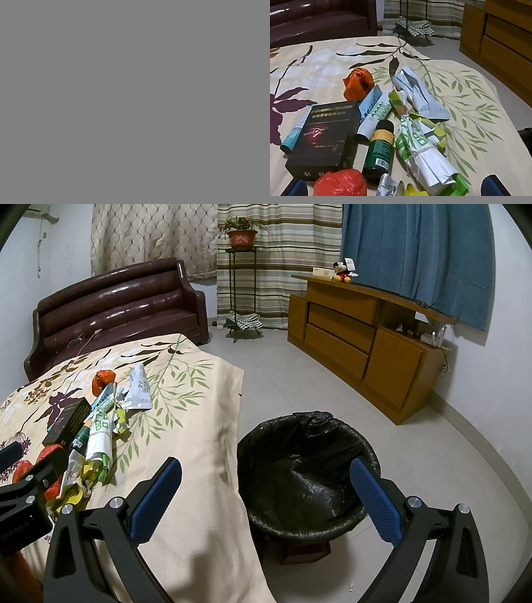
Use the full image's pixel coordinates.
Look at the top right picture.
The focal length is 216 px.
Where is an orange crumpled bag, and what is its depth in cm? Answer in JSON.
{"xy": [358, 82], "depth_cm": 26.5}
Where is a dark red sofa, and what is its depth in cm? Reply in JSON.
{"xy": [279, 4], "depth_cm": 171.0}
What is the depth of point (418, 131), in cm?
21.1
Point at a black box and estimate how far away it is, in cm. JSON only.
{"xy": [324, 140], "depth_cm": 19.4}
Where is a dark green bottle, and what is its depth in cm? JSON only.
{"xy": [380, 151], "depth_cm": 19.2}
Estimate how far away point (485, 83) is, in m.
0.33
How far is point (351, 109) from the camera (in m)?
0.22
